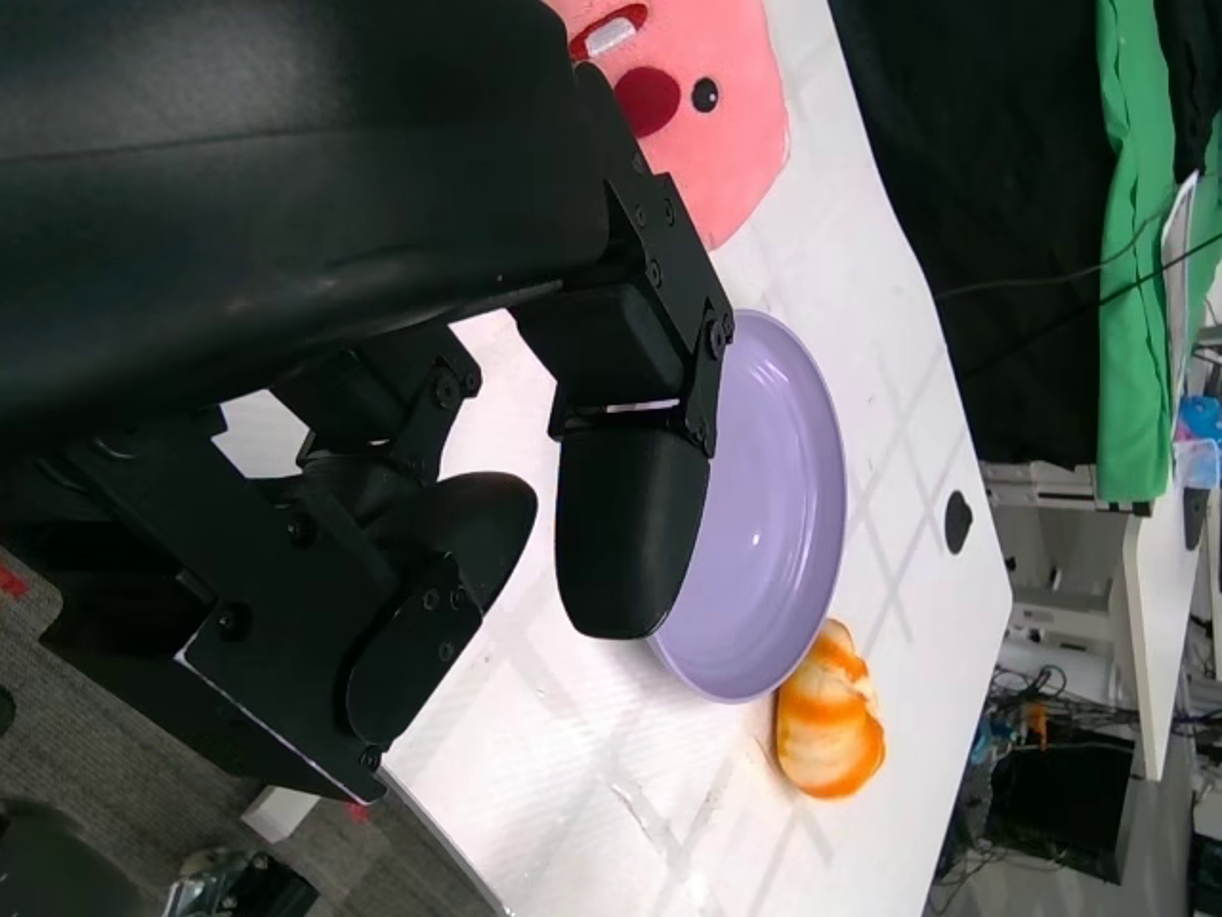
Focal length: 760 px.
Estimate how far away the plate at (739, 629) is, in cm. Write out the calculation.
True size ≈ 20.2 cm
Edge pixels: (719, 701), (810, 355)
Size in the image = √((810 − 719)² + (701 − 355)²) = 358 px
Distance = focal length × true size / size in the image = 760 × 20.2 / 358 = 42.9 cm
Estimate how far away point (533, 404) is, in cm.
31.4
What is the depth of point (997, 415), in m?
1.003
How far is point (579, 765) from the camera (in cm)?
33.6
